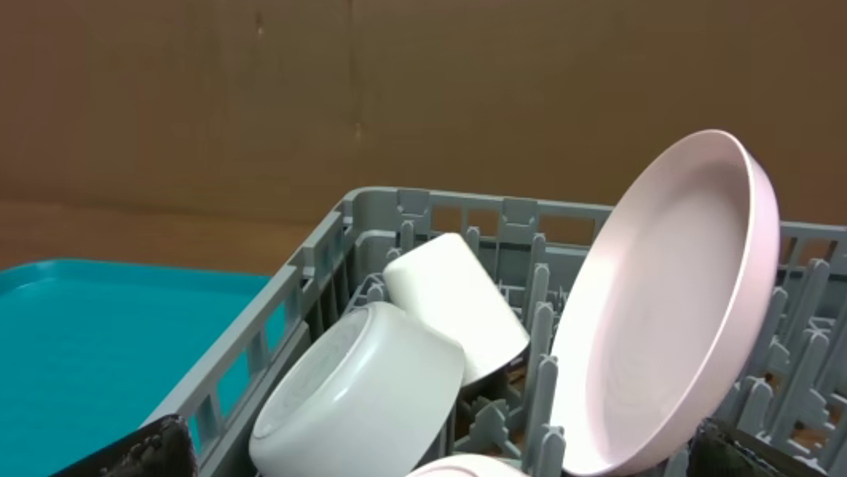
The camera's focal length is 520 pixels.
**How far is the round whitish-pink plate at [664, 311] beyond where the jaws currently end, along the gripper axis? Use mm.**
170 mm

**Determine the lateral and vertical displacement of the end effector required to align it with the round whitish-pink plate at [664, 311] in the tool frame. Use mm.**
121 mm right, 73 mm down

